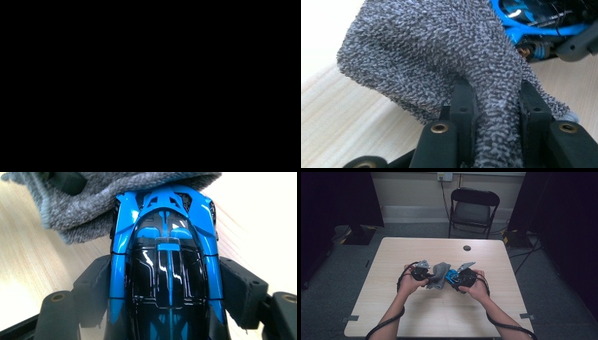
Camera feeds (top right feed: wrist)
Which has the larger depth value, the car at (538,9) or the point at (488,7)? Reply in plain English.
Given the car at (538,9) and the point at (488,7), the farther one from the lens is the car at (538,9).

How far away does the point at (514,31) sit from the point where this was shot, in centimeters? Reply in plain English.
The estimated depth of the point at (514,31) from the camera is 12.2 centimeters.

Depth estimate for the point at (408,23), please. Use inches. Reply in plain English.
The range from the camera to the point at (408,23) is 3.7 inches.

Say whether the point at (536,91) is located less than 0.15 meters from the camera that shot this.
yes

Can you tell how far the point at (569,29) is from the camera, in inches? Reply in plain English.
The estimated depth of the point at (569,29) from the camera is 5.2 inches.

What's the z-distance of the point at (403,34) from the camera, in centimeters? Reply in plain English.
The distance between the lens and the point at (403,34) is 9.6 centimeters.

